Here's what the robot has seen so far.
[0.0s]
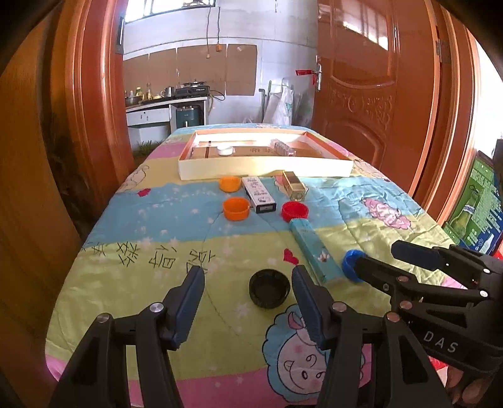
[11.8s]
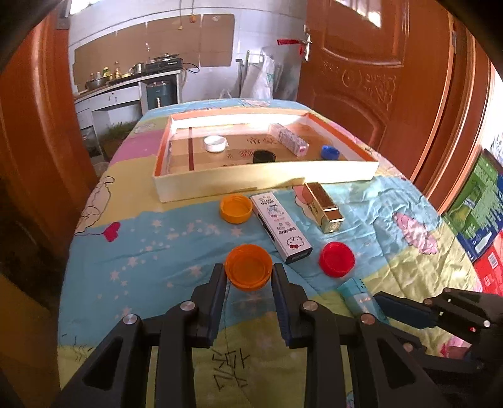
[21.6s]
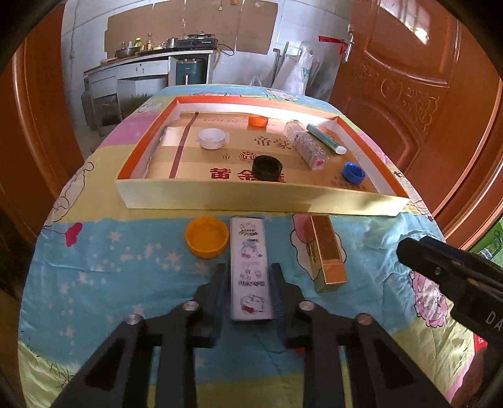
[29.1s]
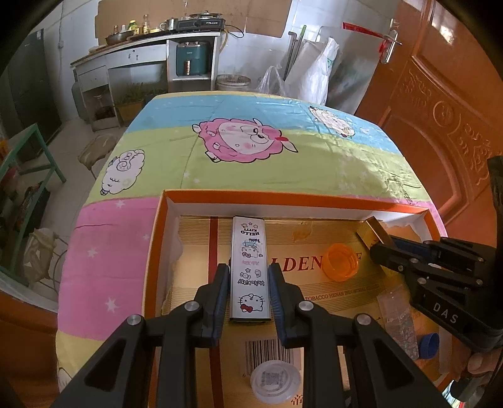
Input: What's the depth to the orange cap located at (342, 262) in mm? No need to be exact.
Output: 142
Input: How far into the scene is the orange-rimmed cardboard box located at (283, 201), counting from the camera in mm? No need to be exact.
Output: 146
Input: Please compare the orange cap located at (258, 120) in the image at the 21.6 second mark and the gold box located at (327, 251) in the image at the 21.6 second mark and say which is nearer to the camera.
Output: gold box
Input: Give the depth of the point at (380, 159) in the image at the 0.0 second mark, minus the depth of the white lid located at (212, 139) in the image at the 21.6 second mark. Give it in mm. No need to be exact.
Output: 419
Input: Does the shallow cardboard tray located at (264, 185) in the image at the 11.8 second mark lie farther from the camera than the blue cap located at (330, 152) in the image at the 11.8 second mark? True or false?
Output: False
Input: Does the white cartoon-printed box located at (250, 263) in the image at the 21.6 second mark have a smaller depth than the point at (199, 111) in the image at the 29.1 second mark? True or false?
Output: True
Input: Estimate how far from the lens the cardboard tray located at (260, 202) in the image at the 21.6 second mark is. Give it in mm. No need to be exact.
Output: 154
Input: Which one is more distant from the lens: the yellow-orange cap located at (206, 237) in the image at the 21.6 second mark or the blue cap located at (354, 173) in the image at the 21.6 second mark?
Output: blue cap
